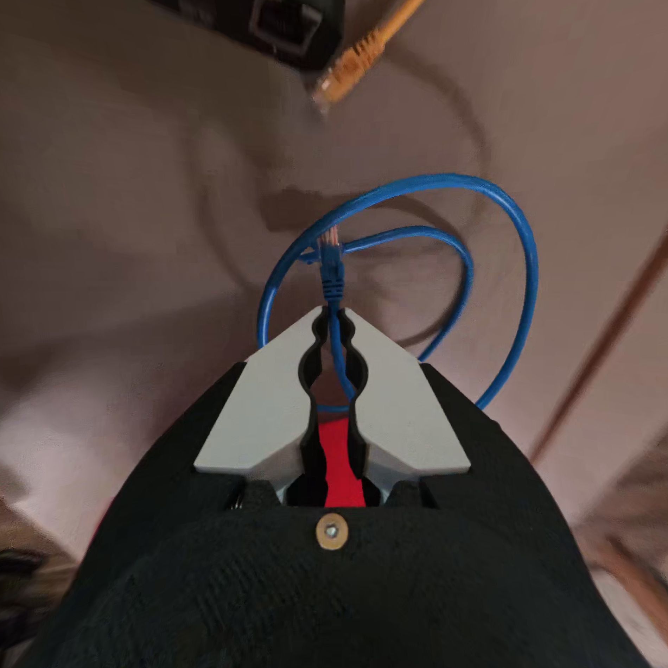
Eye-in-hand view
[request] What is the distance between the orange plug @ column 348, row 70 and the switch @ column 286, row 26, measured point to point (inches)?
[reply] That's roughly 2.9 in.
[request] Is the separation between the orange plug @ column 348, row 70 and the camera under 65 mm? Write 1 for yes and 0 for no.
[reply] 0
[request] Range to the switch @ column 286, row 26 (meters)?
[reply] I'd say 0.076 m.
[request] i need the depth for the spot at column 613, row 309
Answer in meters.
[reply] Looks like 0.246 m.
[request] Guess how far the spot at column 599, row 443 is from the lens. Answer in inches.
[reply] 14.4 in.
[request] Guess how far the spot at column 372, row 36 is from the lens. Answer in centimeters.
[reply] About 13.0 cm.
